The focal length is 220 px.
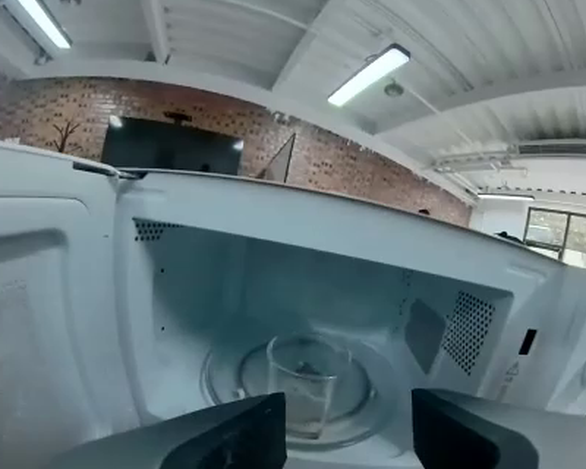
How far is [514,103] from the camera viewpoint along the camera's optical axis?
167.3 cm

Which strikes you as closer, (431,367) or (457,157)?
(431,367)

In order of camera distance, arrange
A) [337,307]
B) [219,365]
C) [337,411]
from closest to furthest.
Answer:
[337,411]
[219,365]
[337,307]

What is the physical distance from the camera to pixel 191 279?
27.0 cm

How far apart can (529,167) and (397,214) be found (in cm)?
421.7

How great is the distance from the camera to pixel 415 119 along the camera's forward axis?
280.4 cm

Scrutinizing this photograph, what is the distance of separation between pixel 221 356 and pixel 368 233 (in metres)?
0.26

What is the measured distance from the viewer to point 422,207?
13.984ft

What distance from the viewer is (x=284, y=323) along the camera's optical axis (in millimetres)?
374

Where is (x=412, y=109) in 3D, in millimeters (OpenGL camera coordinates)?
(1614, 1934, -2838)

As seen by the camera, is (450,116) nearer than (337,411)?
No

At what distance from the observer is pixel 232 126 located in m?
2.95

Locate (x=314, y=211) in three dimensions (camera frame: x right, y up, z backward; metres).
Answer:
(0.012, 0.013, -0.130)

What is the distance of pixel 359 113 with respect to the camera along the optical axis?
344.6cm

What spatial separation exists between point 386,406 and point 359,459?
0.07m

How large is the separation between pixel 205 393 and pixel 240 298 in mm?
205

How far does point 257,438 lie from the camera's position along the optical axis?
57 mm

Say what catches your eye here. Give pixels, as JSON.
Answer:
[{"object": "clear cup", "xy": [308, 380]}, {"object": "glass turntable", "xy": [371, 400]}]
